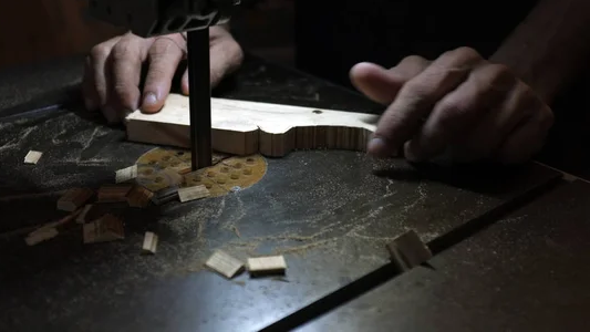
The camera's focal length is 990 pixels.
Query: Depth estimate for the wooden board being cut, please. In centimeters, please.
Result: 56.7
